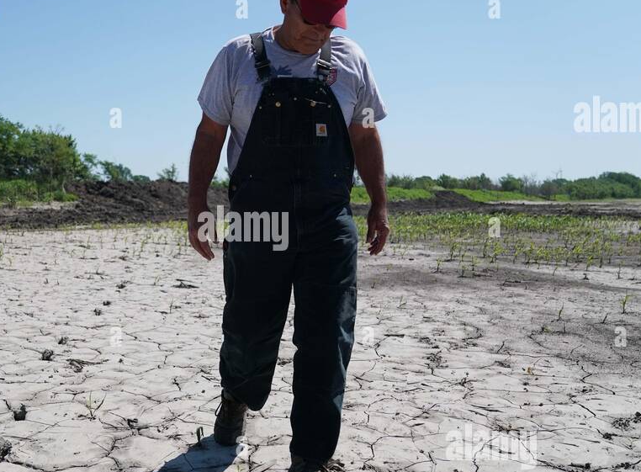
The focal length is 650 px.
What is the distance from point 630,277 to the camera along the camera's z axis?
8250 mm

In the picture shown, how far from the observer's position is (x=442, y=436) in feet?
10.2

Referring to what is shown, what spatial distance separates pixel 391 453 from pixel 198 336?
2275 mm

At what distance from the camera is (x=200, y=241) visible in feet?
8.80

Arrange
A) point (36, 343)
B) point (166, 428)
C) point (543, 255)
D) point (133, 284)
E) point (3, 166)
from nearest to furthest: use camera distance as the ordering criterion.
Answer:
point (166, 428) < point (36, 343) < point (133, 284) < point (543, 255) < point (3, 166)

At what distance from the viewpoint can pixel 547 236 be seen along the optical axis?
14.4m

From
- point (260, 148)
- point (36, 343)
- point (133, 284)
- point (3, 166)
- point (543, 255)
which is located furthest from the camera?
point (3, 166)

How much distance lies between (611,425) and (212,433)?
77.3 inches

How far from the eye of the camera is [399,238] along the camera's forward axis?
1321 centimetres

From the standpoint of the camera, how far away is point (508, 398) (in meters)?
3.71

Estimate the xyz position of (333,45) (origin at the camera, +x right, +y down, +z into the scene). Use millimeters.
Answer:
(46, -764, 2669)

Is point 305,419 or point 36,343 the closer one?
point 305,419

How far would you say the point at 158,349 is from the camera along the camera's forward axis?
4.39m

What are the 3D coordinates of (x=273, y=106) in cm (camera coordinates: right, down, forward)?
(-18, -48, 245)

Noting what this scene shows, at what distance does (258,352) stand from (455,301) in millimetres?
4160

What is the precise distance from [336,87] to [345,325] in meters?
0.92

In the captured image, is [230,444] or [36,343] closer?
[230,444]

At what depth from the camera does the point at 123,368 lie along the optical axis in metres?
3.92

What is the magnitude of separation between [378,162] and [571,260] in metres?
7.74

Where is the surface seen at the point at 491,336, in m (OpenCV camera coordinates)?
(1.28, 0.77, 5.08)

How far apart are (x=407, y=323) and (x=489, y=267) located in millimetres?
3775

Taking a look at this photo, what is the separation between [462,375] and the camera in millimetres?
4084

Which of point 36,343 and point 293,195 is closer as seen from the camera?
point 293,195
